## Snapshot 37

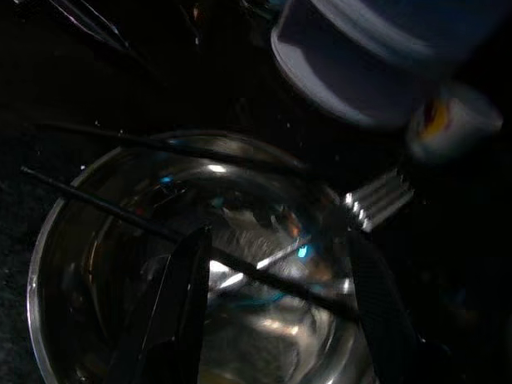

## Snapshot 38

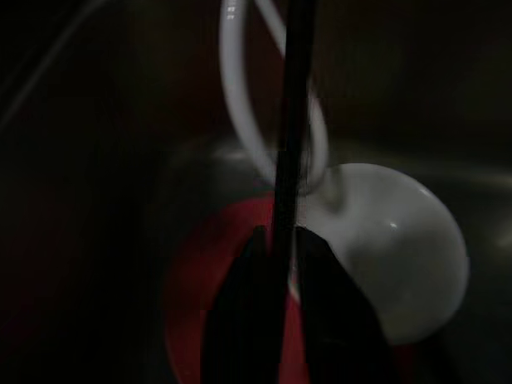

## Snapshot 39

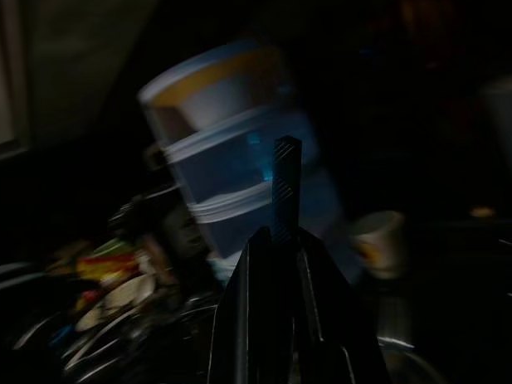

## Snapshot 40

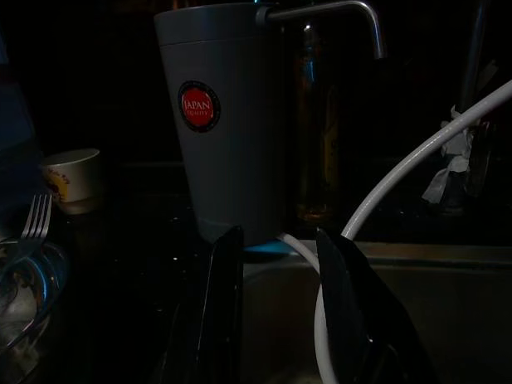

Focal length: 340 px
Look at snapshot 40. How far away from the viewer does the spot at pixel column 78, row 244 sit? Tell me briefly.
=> 41 cm or so.
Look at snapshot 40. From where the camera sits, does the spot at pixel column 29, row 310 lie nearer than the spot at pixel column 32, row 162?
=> Yes.
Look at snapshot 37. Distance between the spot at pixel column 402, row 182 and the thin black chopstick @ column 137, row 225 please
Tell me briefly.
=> Roughly 16 cm.
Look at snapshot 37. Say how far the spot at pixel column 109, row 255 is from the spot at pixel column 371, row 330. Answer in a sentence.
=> They're about 14 cm apart.
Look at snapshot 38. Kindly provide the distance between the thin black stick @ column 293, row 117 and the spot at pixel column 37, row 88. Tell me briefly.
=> ~16 cm
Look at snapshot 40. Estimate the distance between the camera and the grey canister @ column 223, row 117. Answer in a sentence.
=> The grey canister @ column 223, row 117 sits about 31 cm away.
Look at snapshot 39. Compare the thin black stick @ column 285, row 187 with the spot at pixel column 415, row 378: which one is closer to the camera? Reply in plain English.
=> The thin black stick @ column 285, row 187, by the look of it.
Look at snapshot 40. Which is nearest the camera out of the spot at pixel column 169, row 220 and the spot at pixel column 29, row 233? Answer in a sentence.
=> That would be the spot at pixel column 29, row 233.
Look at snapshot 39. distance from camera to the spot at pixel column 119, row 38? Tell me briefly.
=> Around 68 cm.
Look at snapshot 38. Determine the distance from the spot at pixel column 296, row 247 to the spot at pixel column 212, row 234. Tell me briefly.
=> About 20 cm apart.
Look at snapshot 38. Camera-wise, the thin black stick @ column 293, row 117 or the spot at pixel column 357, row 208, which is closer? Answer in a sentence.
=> It's the thin black stick @ column 293, row 117.
